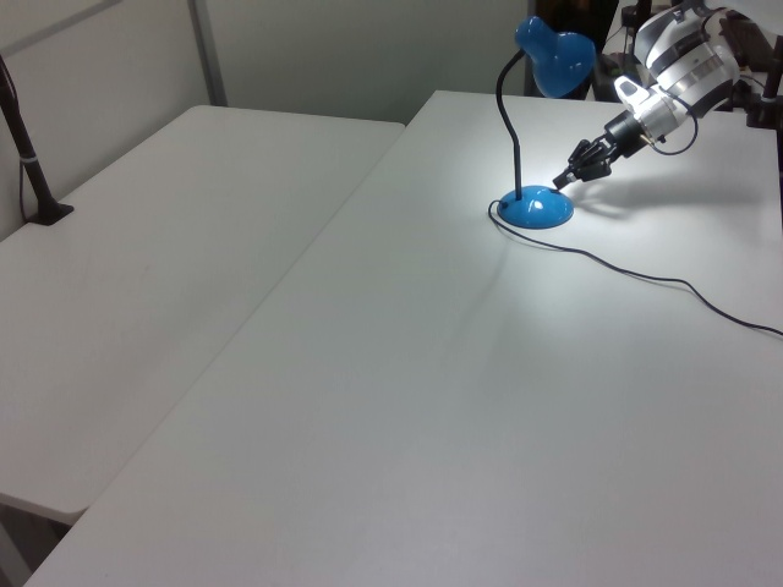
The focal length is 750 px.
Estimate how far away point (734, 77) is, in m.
1.269
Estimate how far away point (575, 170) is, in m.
1.371
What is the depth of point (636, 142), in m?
1.328
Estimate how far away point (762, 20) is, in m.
1.036
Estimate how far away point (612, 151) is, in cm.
133.3
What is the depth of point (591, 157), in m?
1.356
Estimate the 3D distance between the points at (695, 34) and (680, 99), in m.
0.101
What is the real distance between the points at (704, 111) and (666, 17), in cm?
16.4
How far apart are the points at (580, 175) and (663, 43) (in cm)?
26.4
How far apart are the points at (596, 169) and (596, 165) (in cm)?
0.7
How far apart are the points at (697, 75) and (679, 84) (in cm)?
3.1
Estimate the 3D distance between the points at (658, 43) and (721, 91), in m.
0.125
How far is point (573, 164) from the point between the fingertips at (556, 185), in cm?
4.9
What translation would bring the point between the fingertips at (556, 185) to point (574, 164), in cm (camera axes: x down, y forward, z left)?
-3.6, -1.6, -3.0
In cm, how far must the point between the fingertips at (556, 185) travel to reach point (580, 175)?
5.4
